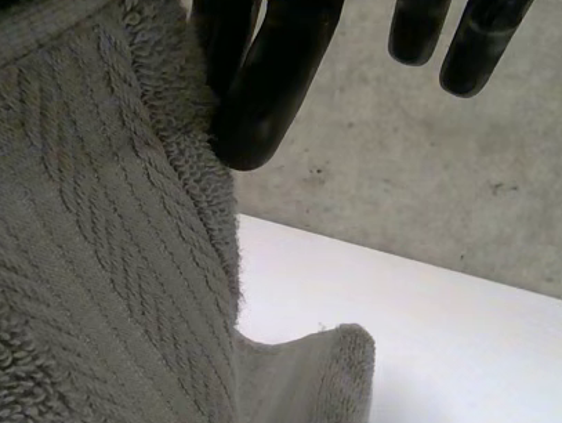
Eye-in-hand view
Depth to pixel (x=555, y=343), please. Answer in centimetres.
51.8 cm.

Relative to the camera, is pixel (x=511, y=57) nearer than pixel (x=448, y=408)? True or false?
False.

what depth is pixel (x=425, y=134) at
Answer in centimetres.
63.1 cm.

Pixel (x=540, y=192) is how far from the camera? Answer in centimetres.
61.3 cm.

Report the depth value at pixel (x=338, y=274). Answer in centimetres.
58.5 cm.

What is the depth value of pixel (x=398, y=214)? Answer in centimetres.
65.9 cm.

